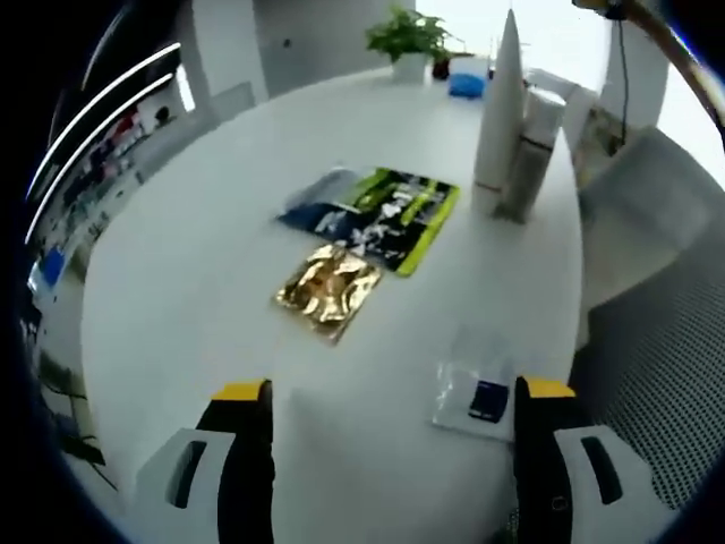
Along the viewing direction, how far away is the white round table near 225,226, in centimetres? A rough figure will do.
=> about 23 centimetres
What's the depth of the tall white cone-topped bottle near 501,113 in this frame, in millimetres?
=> about 121 millimetres
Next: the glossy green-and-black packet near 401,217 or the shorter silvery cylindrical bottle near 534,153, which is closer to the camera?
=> the shorter silvery cylindrical bottle
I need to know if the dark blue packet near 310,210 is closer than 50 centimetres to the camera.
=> yep
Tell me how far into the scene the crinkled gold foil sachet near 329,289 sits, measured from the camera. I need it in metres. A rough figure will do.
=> about 0.17 metres
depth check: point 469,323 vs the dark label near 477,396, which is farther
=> point 469,323
